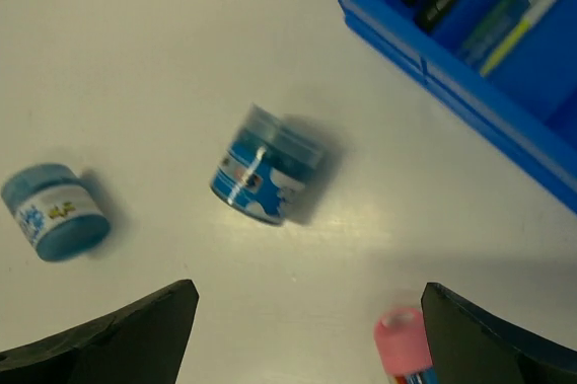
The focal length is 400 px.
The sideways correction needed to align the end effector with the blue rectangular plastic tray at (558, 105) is 6.6 inches right.
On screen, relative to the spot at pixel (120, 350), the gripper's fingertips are higher.
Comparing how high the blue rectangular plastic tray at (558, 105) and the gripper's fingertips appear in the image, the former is higher.
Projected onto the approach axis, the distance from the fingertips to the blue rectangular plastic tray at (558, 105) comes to 6.5 inches.
